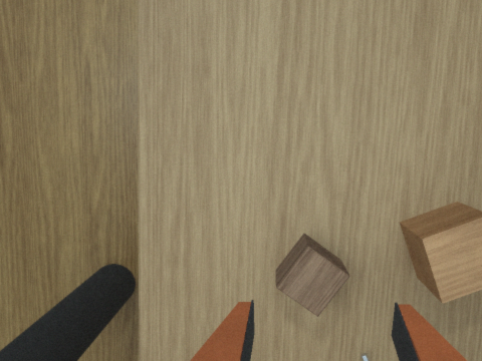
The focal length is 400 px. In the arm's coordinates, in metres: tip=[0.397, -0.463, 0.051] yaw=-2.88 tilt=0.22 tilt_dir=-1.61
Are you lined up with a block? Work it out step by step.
Block: at (310, 275)
Where the gripper would land: (298, 227)
Offset right in the picture: about 0.005 m
Offset up in the picture: about -0.022 m
Picture right, in the arm's axes = (cos(yaw), sin(yaw)) = (cos(-2.88), sin(-2.88)) = (-0.966, -0.259)
Picture up, in the arm's axes = (-sin(yaw), cos(yaw)) = (0.259, -0.966)
Move = offset right * picture right + offset up * picture up = 0.005 * (-0.966, -0.259) + (-0.022) * (0.259, -0.966) = (-0.011, 0.020) m
Goal = tip + move = (0.397, -0.463) + (-0.011, 0.020) = (0.386, -0.443) m
Distance to move = sqrt((-0.011)^2 + 0.020^2) = 0.023 m
Lined up (within 0.02 m)? 0.023 >= 0.02, so no
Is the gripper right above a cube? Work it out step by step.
Cube: at (454, 251)
Where the gripper would land: (298, 227)
Offset right in the picture: about 0.088 m
Offset up in the picture: about -0.005 m
Picture right, in the arm's axes = (cos(yaw), sin(yaw)) = (cos(-2.88), sin(-2.88)) = (-0.966, -0.259)
Picture up, in the arm's axes = (-sin(yaw), cos(yaw)) = (0.259, -0.966)
Move = offset right * picture right + offset up * picture up = 0.088 * (-0.966, -0.259) + (-0.005) * (0.259, -0.966) = (-0.086, -0.018) m
Goal = tip + move = (0.397, -0.463) + (-0.086, -0.018) = (0.311, -0.481) m
Distance to move = sqrt((-0.086)^2 + (-0.018)^2) = 0.088 m
Lined up (within 0.02 m)? 0.088 >= 0.02, so no
